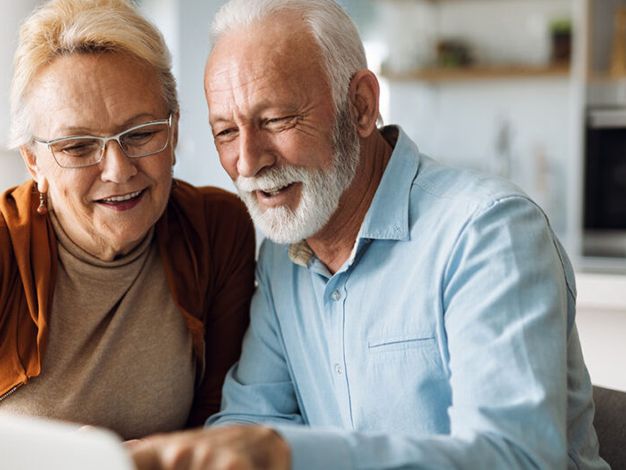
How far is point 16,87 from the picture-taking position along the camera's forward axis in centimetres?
147

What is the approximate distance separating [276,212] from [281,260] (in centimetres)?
16

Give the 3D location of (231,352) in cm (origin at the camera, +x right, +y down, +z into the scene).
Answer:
(-15, 22, 166)

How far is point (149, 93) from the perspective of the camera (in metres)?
1.46

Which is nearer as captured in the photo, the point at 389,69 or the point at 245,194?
the point at 245,194

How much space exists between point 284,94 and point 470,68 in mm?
3890

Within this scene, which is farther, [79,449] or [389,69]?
[389,69]

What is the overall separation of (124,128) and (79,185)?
12 cm

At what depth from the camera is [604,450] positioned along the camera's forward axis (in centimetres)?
143

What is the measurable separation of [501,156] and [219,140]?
3.84 meters

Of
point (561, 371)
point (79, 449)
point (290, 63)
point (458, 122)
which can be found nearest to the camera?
point (79, 449)

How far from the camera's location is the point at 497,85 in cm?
516

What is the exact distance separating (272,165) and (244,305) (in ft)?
1.22

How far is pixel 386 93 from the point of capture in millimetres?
5482

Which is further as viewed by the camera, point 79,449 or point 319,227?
point 319,227

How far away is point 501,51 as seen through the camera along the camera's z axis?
5.15 metres

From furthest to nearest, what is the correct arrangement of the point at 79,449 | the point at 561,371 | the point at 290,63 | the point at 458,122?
1. the point at 458,122
2. the point at 290,63
3. the point at 561,371
4. the point at 79,449

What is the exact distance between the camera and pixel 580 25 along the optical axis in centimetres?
424

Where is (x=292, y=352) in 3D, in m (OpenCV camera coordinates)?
(-0.03, 0.20, 1.51)

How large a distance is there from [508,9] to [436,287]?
4.18m

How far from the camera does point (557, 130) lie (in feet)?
16.5

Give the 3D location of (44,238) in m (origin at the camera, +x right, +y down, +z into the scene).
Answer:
(-0.44, 0.01, 1.48)

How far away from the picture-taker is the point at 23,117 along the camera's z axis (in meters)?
1.46
